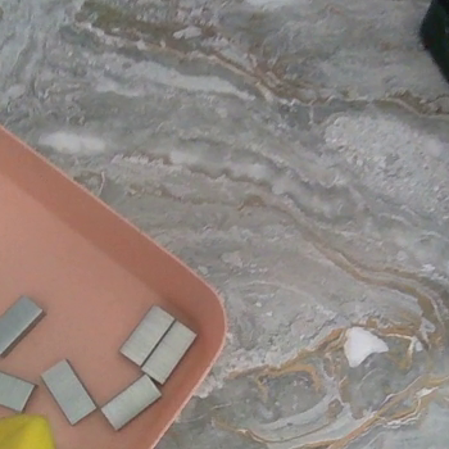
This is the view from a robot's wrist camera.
### Would you say my fingertips are to the left of the staples? Reply YES or NO.
NO

### Does pushing the gripper 5.7 inches ahead make its fingertips overshoot the staples? Reply YES or NO.
YES

